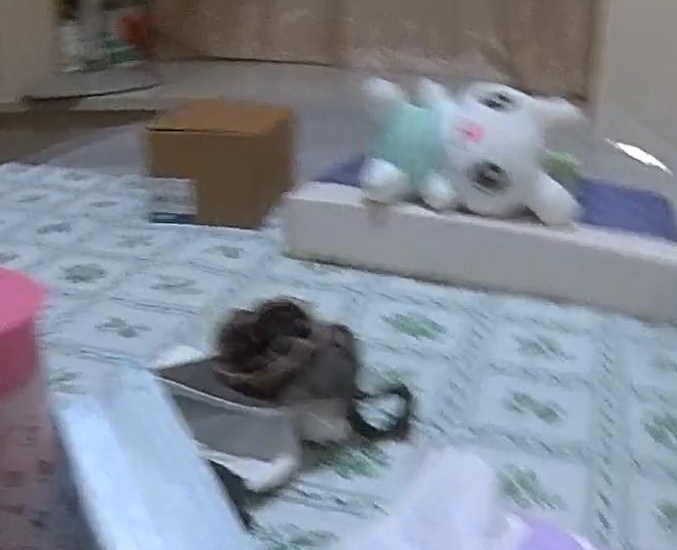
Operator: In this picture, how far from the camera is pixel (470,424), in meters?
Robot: 0.437 meters
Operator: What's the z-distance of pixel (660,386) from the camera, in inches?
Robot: 19.2 inches
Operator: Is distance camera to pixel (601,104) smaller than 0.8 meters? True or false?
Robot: false
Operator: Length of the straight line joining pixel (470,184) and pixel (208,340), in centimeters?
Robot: 25.7 centimeters
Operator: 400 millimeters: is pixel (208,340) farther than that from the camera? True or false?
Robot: true
